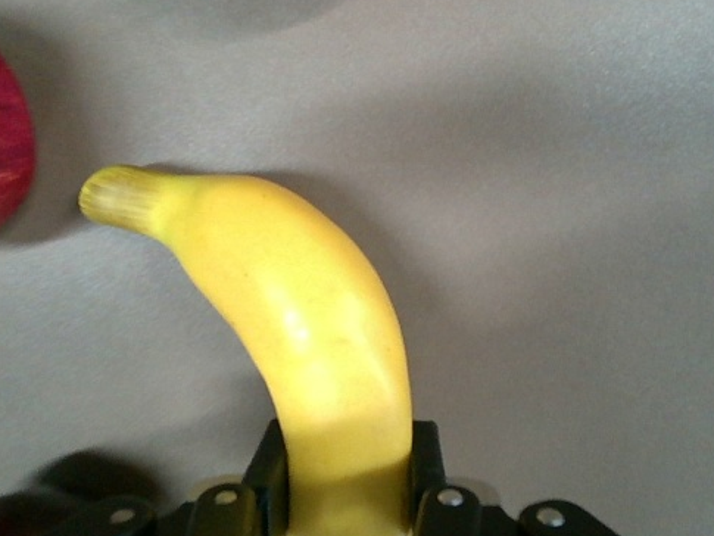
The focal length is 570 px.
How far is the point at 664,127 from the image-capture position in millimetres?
166

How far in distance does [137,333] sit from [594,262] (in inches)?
5.73

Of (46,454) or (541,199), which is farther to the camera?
(46,454)

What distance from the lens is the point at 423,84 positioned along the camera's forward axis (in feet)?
0.548

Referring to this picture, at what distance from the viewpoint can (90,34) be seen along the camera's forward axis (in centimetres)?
16.9

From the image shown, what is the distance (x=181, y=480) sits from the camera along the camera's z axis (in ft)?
0.634

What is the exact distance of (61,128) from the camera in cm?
17.5

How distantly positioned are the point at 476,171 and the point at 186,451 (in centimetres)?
13.0

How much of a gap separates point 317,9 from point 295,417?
0.114 metres

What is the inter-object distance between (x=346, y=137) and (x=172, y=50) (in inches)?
2.24

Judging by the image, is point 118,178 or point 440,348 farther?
point 440,348

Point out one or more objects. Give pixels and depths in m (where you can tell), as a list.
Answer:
- banana [311, 326]: 0.132 m
- table [619, 268]

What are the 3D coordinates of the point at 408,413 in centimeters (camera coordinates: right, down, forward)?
(1.3, 3.6, 14.1)

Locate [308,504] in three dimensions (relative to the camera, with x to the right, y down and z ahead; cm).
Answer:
(-1.2, 5.7, 13.9)

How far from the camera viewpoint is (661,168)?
6.61 inches

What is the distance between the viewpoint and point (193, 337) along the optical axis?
0.605ft

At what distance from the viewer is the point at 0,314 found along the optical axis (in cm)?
18.6
